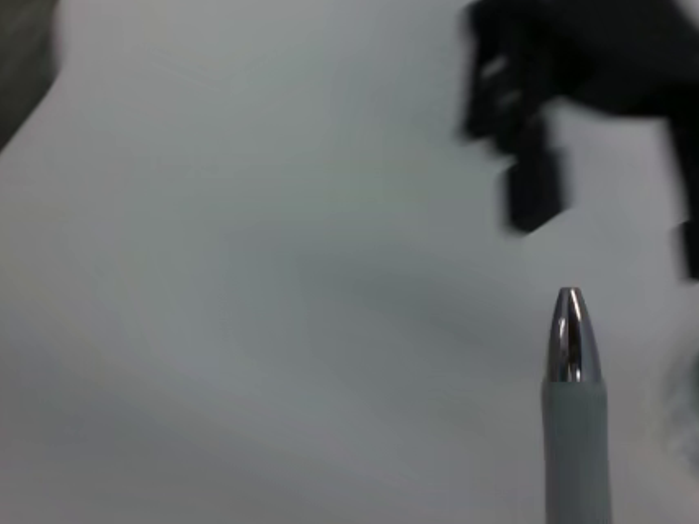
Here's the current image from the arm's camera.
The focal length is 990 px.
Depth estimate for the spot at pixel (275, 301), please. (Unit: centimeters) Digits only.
42.4
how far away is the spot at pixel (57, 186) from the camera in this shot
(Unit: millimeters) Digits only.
427
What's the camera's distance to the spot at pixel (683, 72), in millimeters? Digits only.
348
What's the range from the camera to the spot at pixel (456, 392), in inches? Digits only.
16.7
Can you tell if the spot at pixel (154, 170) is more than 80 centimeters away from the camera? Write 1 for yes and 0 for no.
0
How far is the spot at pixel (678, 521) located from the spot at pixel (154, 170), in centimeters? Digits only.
27.1
